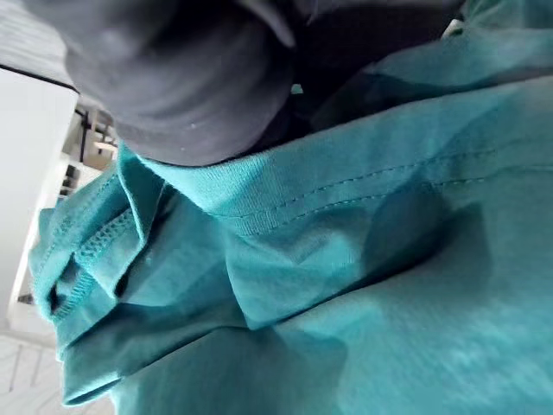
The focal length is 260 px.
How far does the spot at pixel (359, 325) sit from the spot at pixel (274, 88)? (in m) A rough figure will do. approx 0.06 m
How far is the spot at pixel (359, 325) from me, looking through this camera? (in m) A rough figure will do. Looks like 0.07 m.
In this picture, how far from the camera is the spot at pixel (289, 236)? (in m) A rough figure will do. That's 0.07 m.
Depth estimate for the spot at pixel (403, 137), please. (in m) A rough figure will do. 0.06 m or so.
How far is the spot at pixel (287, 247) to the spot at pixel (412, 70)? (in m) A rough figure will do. Just about 0.06 m.
